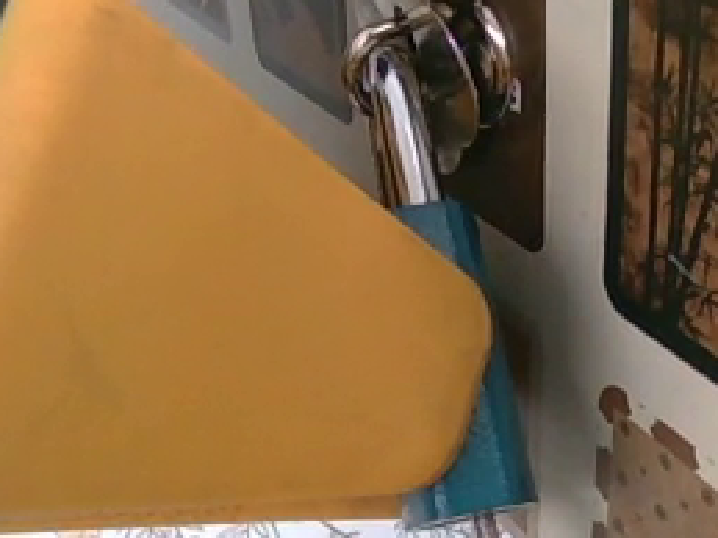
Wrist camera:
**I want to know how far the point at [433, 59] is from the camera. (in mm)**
94 mm

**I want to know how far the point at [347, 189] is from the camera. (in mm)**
74 mm

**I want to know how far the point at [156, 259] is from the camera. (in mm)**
68 mm

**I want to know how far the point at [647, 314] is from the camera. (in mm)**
79 mm

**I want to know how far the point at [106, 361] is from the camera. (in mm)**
67 mm

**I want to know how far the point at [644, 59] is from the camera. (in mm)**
71 mm

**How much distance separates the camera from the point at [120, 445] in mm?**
68 mm

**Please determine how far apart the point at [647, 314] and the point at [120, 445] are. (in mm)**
38 mm

